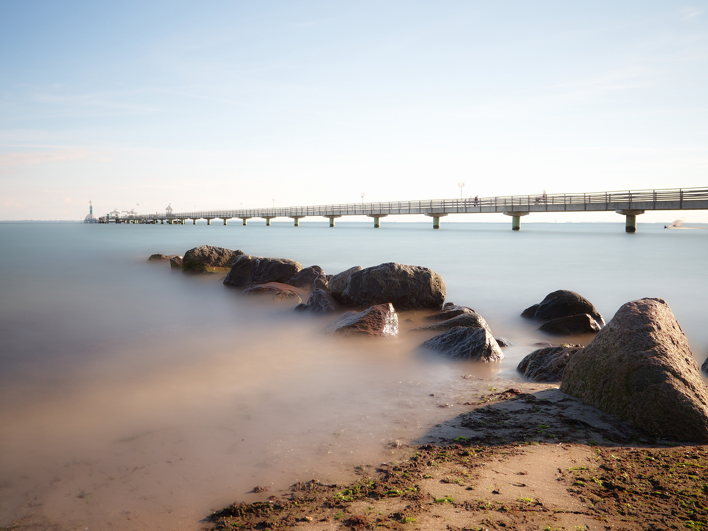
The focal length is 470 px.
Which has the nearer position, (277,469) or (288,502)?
(288,502)

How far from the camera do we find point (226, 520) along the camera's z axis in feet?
9.11

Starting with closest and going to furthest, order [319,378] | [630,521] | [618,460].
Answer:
[630,521] → [618,460] → [319,378]

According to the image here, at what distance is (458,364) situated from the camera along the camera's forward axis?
20.1ft

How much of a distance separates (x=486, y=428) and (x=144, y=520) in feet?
8.78

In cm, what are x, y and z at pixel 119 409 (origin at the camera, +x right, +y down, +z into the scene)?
(-248, 152, 482)

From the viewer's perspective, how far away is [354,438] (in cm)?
393

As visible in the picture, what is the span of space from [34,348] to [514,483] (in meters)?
7.59

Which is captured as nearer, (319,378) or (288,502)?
(288,502)

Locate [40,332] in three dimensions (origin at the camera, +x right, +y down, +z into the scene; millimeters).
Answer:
(-5984, 1273, 8637)

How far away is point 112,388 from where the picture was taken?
217 inches

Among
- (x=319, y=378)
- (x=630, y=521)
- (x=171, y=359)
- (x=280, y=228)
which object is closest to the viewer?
(x=630, y=521)

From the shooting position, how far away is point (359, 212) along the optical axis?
71244 mm

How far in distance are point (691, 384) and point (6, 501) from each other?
17.1 ft

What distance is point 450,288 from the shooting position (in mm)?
14991

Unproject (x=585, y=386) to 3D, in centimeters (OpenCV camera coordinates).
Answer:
(215, 113, 447)

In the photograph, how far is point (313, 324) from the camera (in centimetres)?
874

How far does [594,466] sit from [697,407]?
1.17 metres

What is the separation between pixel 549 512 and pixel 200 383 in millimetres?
4215

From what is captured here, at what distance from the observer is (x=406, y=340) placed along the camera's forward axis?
7.29m

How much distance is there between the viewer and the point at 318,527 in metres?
2.63

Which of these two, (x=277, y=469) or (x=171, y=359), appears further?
(x=171, y=359)

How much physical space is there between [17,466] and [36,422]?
1.05 meters
